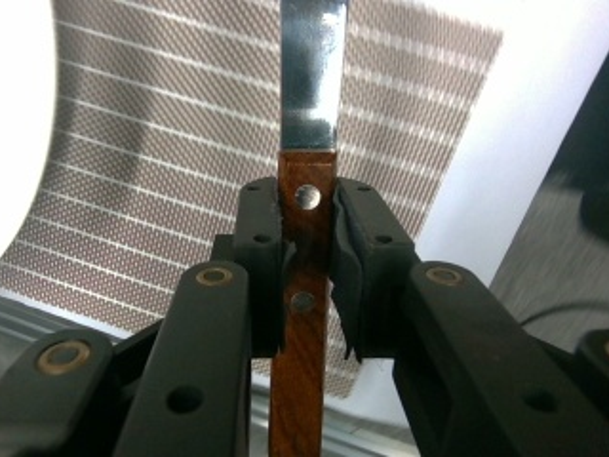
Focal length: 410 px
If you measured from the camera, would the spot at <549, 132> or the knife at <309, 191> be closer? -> The knife at <309, 191>.
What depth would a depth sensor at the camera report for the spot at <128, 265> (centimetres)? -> 16.3 centimetres.
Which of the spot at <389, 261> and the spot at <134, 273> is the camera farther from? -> The spot at <134, 273>.
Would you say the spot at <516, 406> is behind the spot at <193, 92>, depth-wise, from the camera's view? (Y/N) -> N.
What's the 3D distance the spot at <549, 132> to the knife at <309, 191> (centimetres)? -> 9.8 centimetres.
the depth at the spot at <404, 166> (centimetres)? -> 14.9 centimetres.
